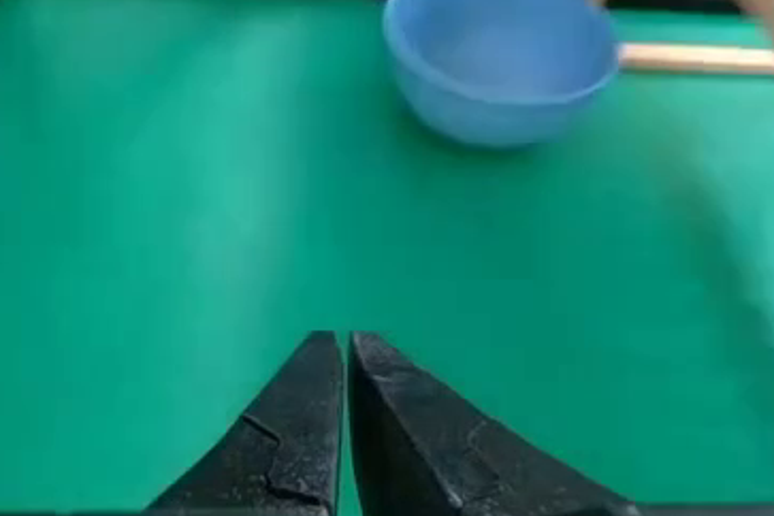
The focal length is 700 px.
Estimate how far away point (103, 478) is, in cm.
32.0
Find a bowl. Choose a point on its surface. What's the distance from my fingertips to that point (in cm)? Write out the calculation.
Where the fingertips would meet: pixel (361, 371), depth ≈ 10.9 cm
Bowl: pixel (500, 39), depth ≈ 49.3 cm
Ahead = object depth − fingertip depth = 49.3 − 10.9 = 38.4 cm
Right of the fingertips ≈ 13.6 cm
Down from the fingertips ≈ -17.1 cm
Total distance = √(ahead² + right² + down²) = √(38.4² + 13.6² + (-17.1)²) = 44.2 cm
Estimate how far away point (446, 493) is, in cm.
6.2
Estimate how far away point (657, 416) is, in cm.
34.9
